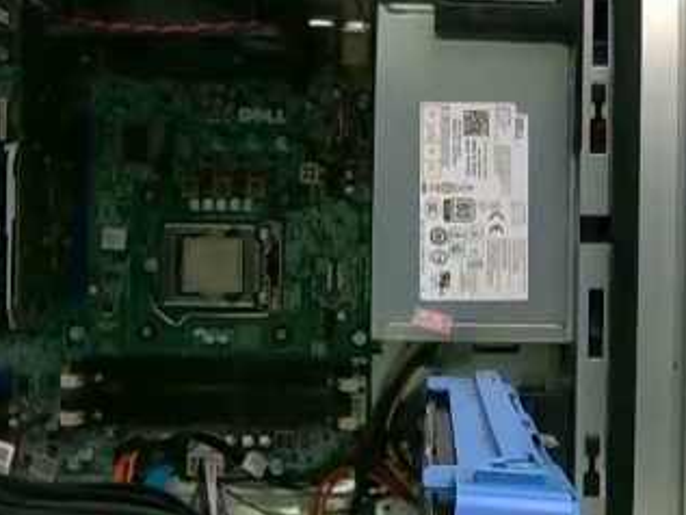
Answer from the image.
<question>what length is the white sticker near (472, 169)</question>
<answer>~3.0 in.</answer>
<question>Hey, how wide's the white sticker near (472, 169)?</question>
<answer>~1.6 in.</answer>
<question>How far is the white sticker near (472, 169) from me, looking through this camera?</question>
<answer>~13.2 in.</answer>
